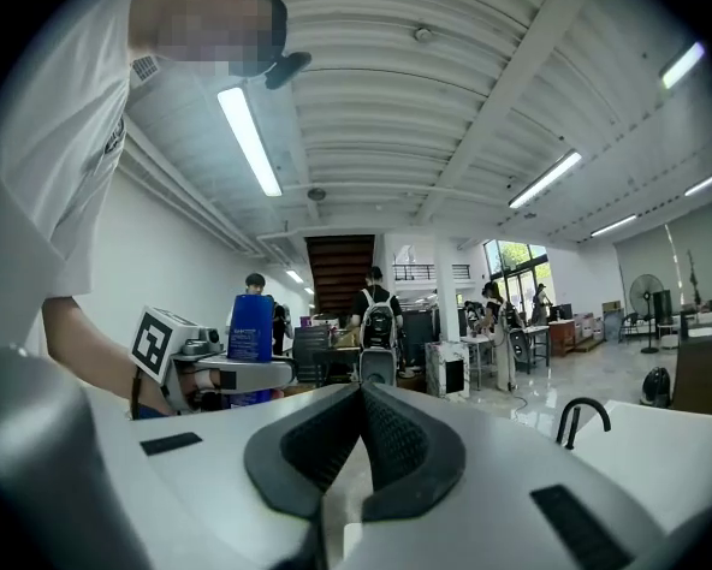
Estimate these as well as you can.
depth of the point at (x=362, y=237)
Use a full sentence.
The distance between the lens and the point at (x=362, y=237) is 11.0 ft.
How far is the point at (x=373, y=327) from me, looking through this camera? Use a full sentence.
From where the picture was taken, the point at (x=373, y=327) is about 5.2 ft away.
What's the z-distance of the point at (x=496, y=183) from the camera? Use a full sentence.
Relative to the camera, the point at (x=496, y=183) sits at a depth of 6.4 ft.
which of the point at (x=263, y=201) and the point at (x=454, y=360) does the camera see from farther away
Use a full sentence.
Comparing how far the point at (x=263, y=201) and the point at (x=454, y=360) are from the camera, the farther is the point at (x=263, y=201).
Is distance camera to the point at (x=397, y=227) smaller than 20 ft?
Yes
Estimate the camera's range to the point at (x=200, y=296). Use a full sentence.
From the lens, the point at (x=200, y=296) is about 7.0 ft away.
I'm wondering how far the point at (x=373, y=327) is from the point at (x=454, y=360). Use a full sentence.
The distance separating the point at (x=454, y=360) and the point at (x=373, y=327) is roughly 4.3 ft.
